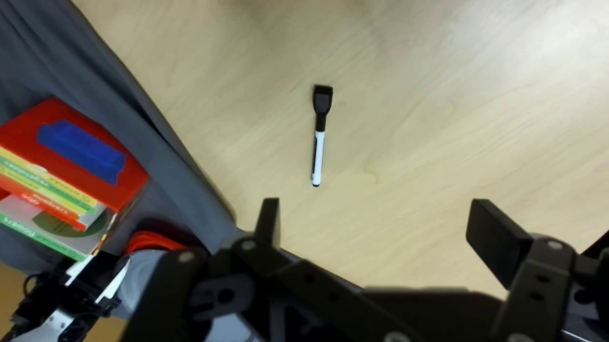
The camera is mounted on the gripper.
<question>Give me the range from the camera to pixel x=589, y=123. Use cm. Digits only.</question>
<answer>31.9</answer>
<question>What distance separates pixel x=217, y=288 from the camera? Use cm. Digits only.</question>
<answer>11.1</answer>
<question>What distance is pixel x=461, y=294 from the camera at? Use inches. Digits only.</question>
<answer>3.8</answer>
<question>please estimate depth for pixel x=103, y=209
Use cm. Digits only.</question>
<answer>36.3</answer>
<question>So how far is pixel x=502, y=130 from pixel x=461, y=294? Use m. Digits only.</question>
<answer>0.292</answer>
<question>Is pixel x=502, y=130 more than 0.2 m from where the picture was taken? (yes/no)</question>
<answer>Yes</answer>
